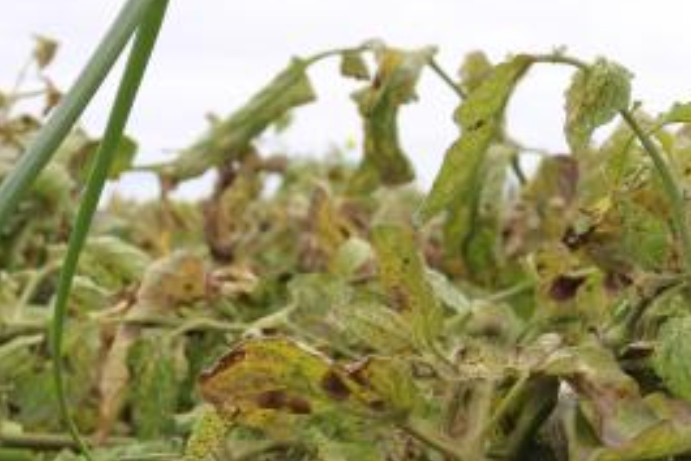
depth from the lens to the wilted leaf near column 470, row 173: 91.8 cm
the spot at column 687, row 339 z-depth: 84.1 cm
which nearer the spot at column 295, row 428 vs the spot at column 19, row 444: the spot at column 295, row 428
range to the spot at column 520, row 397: 88.0 cm
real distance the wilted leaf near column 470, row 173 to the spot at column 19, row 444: 30.3 cm
